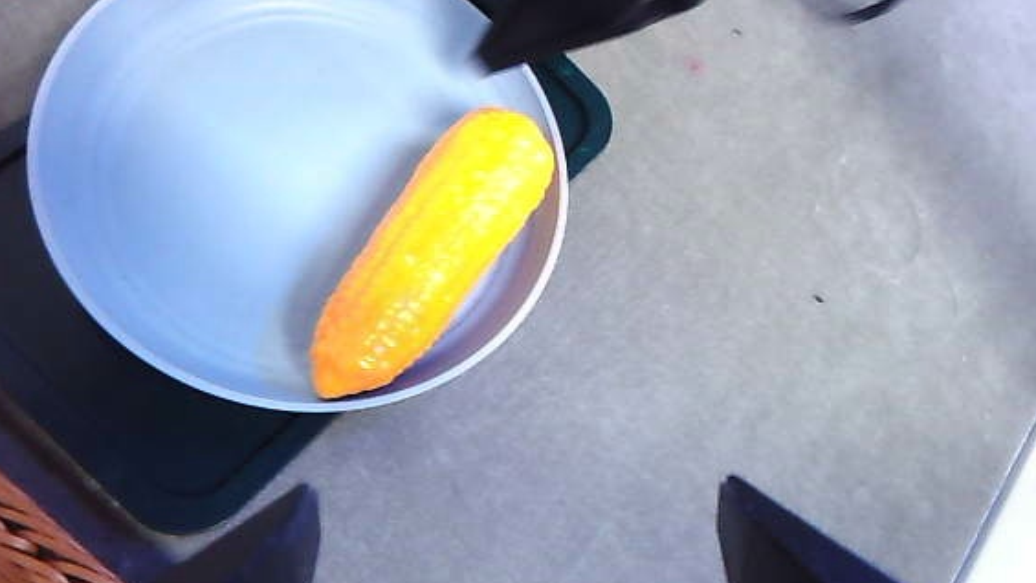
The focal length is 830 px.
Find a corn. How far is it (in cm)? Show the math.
Position in the image: (433, 250)
Opposite edges: (319, 396), (529, 118)
Span in pixels = √((529 - 319)² + (396 - 118)²) = 348 px
Real span ≈ 13.6 cm
Distance from the camera = focal length · real span / span in pixels = 830 · 13.6 / 348 = 32.4 cm
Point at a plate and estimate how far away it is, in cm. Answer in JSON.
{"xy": [195, 101], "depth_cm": 34.7}
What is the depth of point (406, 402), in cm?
33.7
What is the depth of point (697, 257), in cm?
40.1
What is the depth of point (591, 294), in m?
0.379
